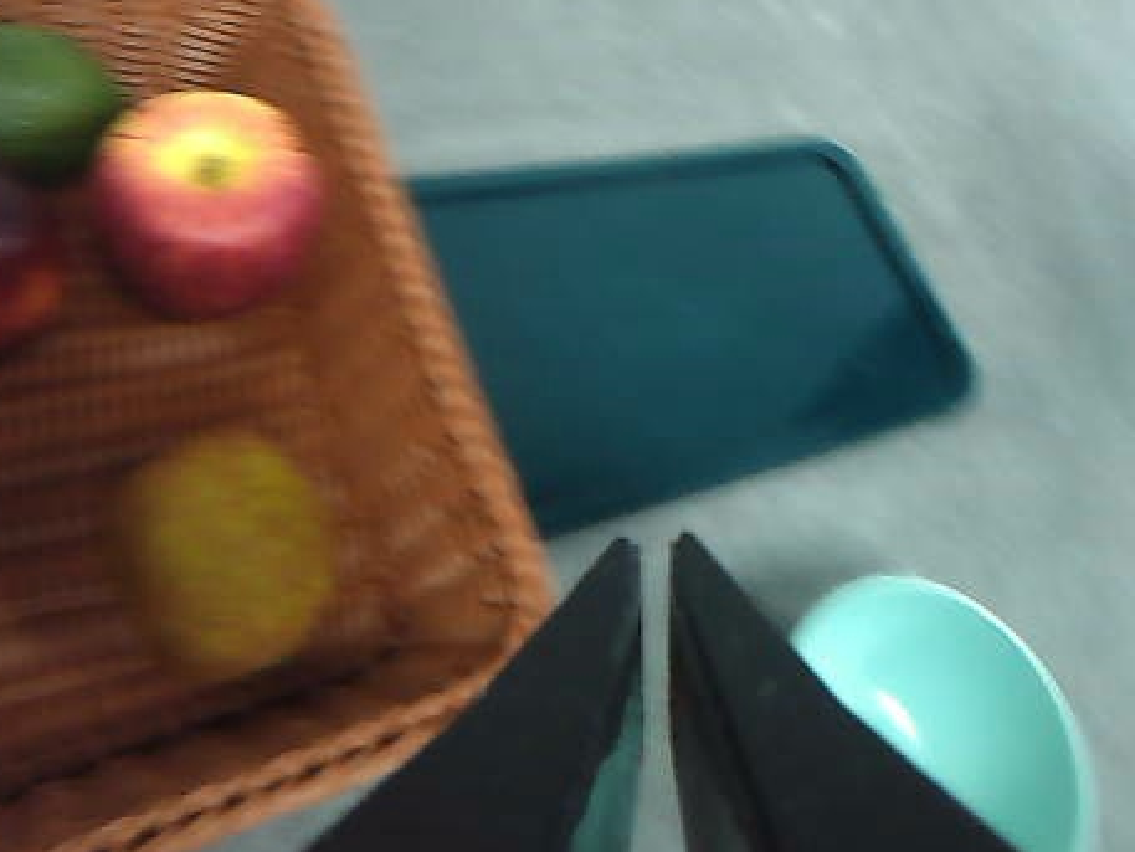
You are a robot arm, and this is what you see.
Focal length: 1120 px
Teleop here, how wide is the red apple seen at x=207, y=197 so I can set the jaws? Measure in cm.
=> Roughly 6.9 cm.
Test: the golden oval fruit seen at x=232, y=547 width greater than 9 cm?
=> nope
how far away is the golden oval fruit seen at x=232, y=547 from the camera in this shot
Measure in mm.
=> The camera is 318 mm from the golden oval fruit seen at x=232, y=547.
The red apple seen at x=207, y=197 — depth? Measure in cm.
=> Looks like 35.1 cm.
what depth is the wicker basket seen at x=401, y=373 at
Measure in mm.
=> Roughly 373 mm from the viewpoint.
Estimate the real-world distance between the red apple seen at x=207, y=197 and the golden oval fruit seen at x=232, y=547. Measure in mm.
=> Straight line: 109 mm.
